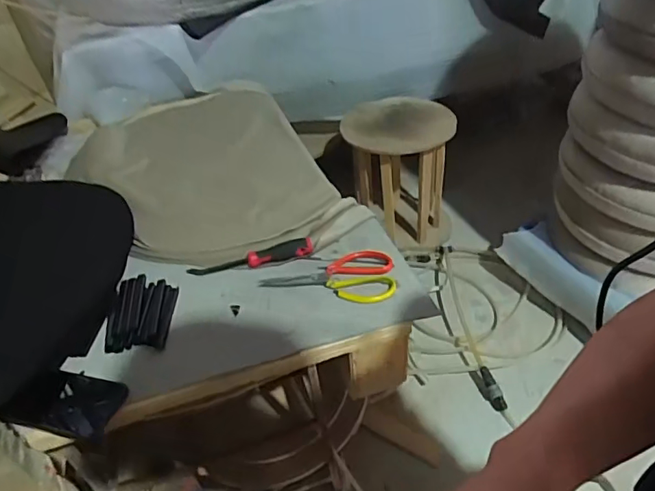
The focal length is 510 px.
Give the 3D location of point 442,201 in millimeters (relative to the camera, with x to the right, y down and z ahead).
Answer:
(342, -130, 1511)

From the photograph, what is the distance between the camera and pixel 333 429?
950mm

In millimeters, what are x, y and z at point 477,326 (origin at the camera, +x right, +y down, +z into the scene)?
(381, 206, 1284)

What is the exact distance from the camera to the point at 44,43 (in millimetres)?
1872

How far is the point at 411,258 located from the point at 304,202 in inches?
23.34

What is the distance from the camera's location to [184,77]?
4.527ft

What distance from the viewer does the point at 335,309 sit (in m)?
0.714

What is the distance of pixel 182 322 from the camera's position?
29.19 inches

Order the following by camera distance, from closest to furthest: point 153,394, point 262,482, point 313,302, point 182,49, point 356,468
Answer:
point 153,394 → point 313,302 → point 262,482 → point 356,468 → point 182,49

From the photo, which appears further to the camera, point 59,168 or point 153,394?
point 59,168

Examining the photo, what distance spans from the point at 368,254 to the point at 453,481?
55.3 centimetres

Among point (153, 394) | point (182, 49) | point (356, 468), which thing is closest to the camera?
point (153, 394)

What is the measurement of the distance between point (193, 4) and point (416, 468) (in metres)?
1.290

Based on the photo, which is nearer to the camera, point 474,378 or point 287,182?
point 287,182

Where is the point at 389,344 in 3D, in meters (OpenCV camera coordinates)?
(0.087, 0.139, 0.711)

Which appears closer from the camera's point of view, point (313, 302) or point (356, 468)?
point (313, 302)

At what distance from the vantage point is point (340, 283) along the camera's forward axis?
2.487ft

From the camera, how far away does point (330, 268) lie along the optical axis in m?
0.783

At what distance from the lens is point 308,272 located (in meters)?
0.784

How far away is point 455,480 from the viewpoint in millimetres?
1028

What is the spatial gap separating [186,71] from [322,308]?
0.928 m

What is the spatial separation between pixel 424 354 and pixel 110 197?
2.513 feet

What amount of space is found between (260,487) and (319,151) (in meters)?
1.070
